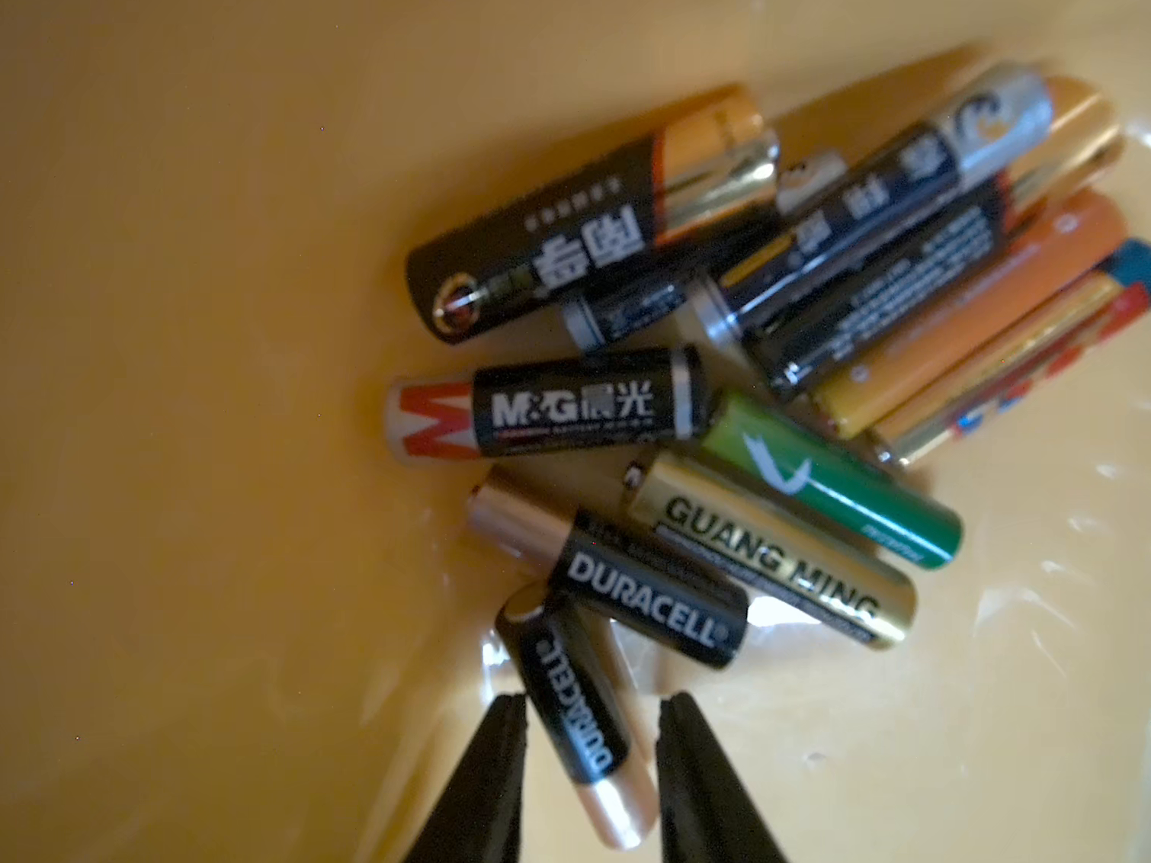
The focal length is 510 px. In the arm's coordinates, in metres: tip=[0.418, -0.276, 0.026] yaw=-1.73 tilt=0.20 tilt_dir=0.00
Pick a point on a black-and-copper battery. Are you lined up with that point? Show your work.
Black-and-copper battery: at (681, 183)
Where the gripper would land: (596, 714)
Gap right in the picture ≈ 0.011 m
Gap up in the picture ≈ 0.084 m
Picture right, in the arm's axes = (cos(yaw), sin(yaw)) = (cos(-1.73), sin(-1.73)) = (-0.159, -0.987)
Picture up, in the arm's axes = (-sin(yaw), cos(yaw)) = (0.987, -0.159)
Move = gap right · picture right + gap up · picture up = 0.011 · (-0.159, -0.987) + 0.084 · (0.987, -0.159) = (0.081, -0.024) m
Goal = tip + move = (0.418, -0.276) + (0.081, -0.024) = (0.499, -0.300) m
Length of the move = √(0.081² + (-0.024)²) = 0.084 m
Lined up (within 0.02 m)? 0.084 ≥ 0.02, so no
